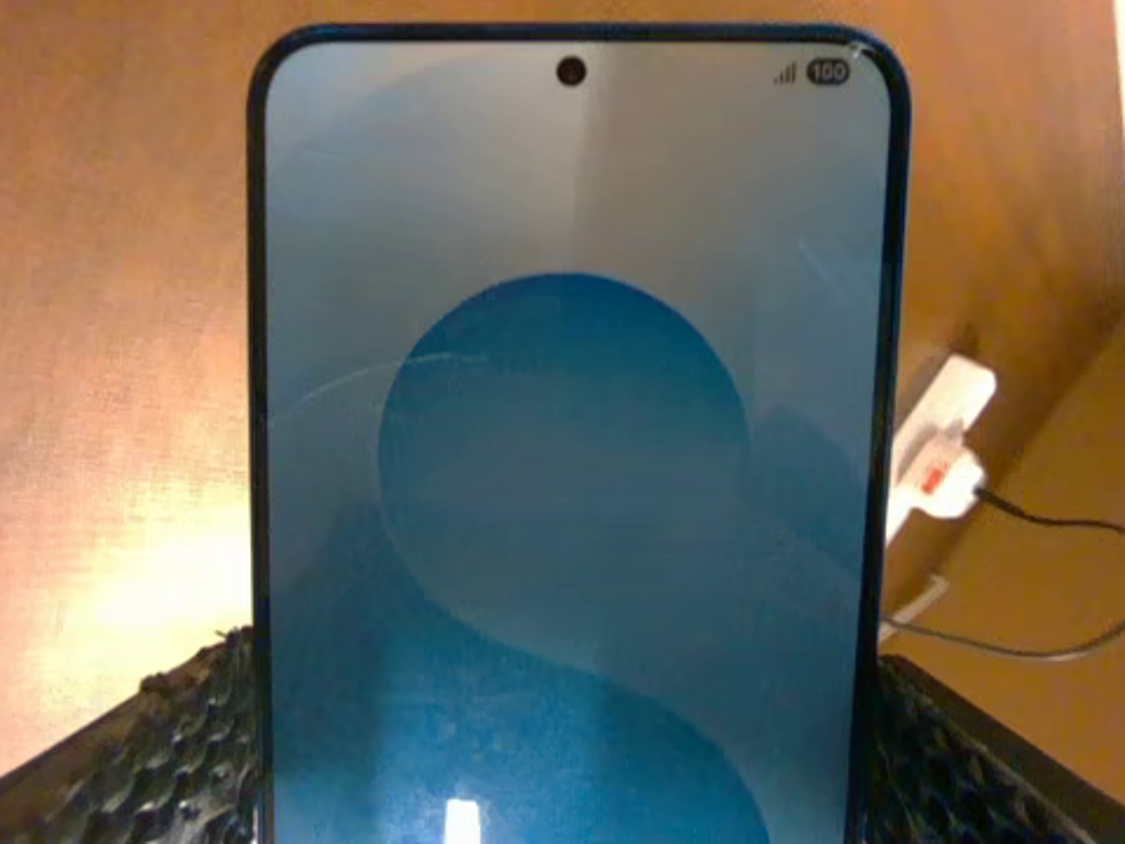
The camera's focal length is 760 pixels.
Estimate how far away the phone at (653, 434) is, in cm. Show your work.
Physical size ≈ 7.6 cm
Opposite edges: (254, 434), (889, 434)
Size in the image = 889 - 254 = 635 px
Depth = focal length × physical size / size in the image = 760 × 7.6 / 635 = 9.1 cm
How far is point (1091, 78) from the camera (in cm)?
44.7
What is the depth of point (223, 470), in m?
0.21
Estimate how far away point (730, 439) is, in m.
0.09
